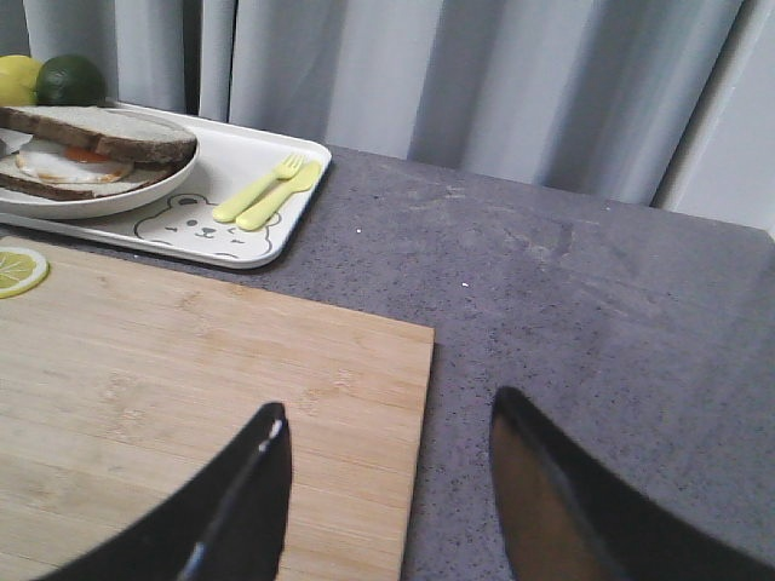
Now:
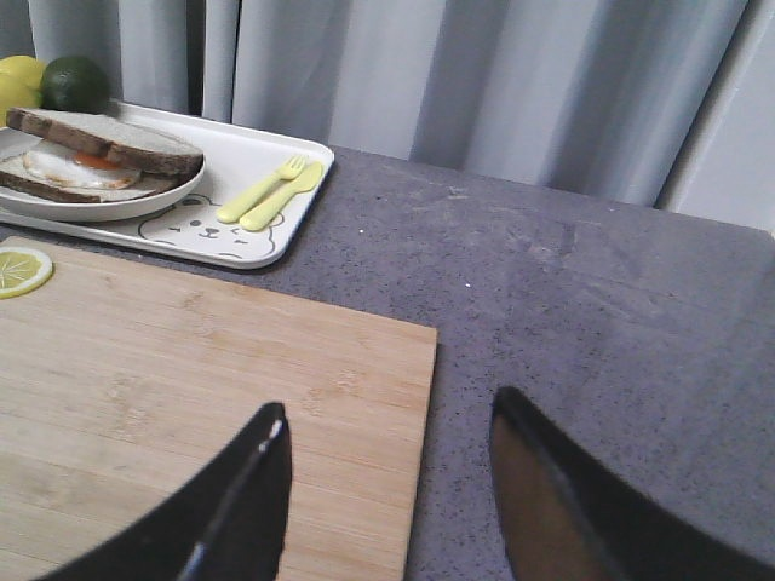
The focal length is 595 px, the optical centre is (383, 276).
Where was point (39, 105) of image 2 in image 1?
[33, 104]
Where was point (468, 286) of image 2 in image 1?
[465, 285]
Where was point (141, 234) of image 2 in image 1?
[137, 234]
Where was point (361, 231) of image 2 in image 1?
[358, 231]
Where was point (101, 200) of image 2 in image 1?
[94, 195]
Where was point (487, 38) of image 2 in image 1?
[484, 37]
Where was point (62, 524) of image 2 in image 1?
[56, 525]
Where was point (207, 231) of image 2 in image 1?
[204, 231]
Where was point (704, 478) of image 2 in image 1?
[701, 477]
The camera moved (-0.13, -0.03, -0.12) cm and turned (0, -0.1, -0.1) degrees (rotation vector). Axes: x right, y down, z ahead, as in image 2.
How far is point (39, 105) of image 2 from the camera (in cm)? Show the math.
Match in image 1: (33, 104)
Lens distortion: small
With the camera's turn undone = (33, 104) rotated by (0, 0.1, 0.1) degrees = (35, 104)
Parallax in x = 35 − 39 = -4 px, too small to triangulate
Depth by eye ≈ 62.9 cm
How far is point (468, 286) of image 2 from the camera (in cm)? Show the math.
Match in image 1: (465, 285)
Lens distortion: small
With the camera's turn undone = (465, 285) rotated by (0, 0.1, 0.1) degrees = (466, 285)
Parallax in x = 466 − 468 = -2 px, too small to triangulate
Depth by eye ≈ 51.8 cm
